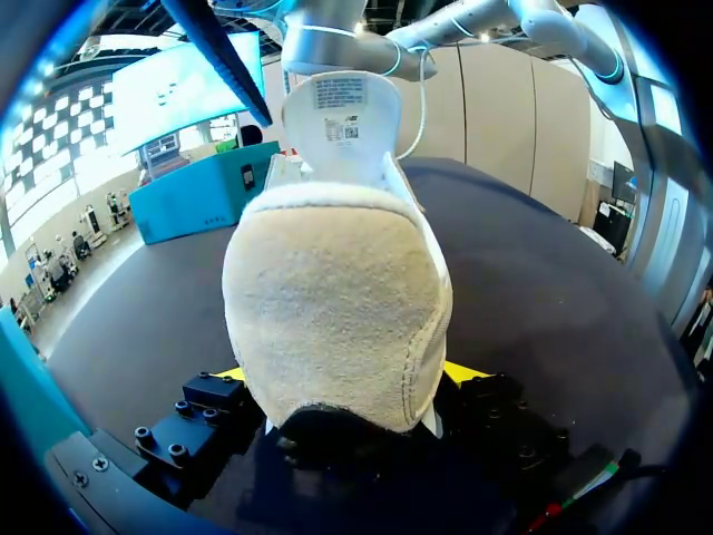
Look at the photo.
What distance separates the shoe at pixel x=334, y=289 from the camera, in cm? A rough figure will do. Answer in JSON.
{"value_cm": 5}
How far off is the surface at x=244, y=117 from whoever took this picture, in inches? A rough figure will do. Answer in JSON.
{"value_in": 73}
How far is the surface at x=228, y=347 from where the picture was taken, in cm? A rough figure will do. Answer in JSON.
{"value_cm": 16}
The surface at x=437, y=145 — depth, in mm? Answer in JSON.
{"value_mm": 1833}
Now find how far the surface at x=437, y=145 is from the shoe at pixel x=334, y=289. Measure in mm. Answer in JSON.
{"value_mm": 2266}
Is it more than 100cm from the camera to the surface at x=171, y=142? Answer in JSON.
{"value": true}
